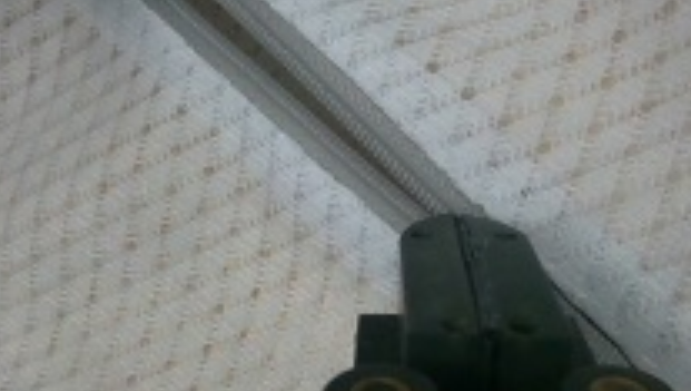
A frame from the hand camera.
distance from camera to the point at column 595, row 309? Reply in plain English.
92mm, roughly.
distance from camera to the point at column 342, row 41? Reply in plain English.
109mm, roughly.
distance from camera to the point at column 675, row 309? Reply in plain English.
89mm, roughly.
